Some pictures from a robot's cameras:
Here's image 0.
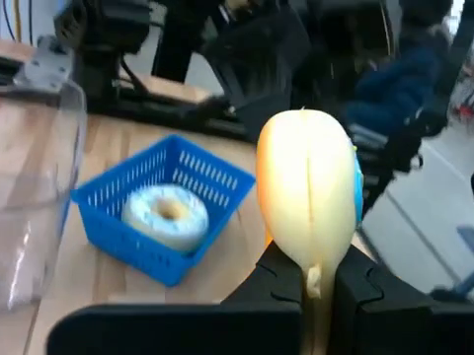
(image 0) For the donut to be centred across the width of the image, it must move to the right.
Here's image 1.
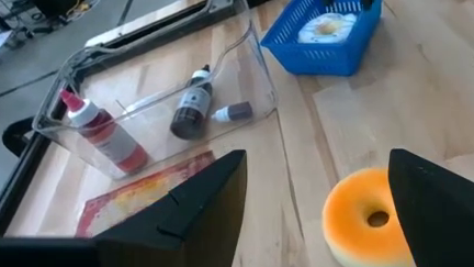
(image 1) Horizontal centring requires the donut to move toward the left.
